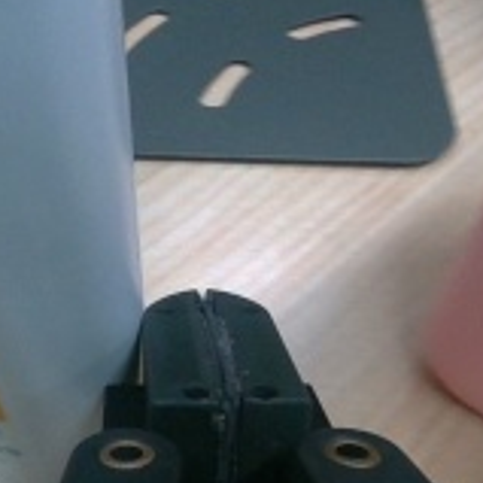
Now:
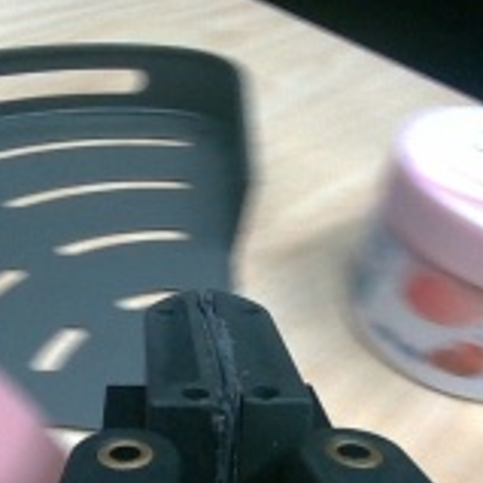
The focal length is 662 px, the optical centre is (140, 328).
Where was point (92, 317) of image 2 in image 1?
[257, 52]
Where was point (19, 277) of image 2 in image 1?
[169, 21]
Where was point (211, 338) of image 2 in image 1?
on the gripper
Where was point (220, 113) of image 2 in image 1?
out of view
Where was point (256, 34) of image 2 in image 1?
out of view
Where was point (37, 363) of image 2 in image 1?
[202, 101]
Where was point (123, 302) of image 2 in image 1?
[289, 34]
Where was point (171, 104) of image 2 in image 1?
out of view
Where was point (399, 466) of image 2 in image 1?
on the gripper
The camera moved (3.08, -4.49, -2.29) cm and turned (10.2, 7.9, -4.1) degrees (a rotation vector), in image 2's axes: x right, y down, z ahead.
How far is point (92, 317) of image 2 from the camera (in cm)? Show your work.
In image 1: (257, 52)
Lens distortion: small
Without the rotation = (257, 52) rotated by (-10.2, -7.9, 4.1) degrees = (175, 190)
Shift in y = 190 − 317 = -127 px
Pixels from centre = 190 − 328 = -138 px
Depth = (focal length × move down − pixels from centre × move ahead) ÷ shift = (662 × (-4.49) − (-138) × (-2.29)) ÷ (-127) = (-2972.38 − 316.02) ÷ (-127) = -3288.4 ÷ (-127) = 25.9 cm
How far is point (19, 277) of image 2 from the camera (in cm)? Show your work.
In image 1: (169, 21)
Lens distortion: small
Without the rotation = (169, 21) rotated by (-10.2, -7.9, 4.1) degrees = (95, 154)
Shift in y = 154 − 277 = -123 px
Pixels from centre = 154 − 328 = -174 px
Depth = (focal length × move down − pixels from centre × move ahead) ÷ shift = (662 × (-4.49) − (-174) × (-2.29)) ÷ (-123) = (-2972.38 − 398.46) ÷ (-123) = -3370.84 ÷ (-123) = 27.4 cm
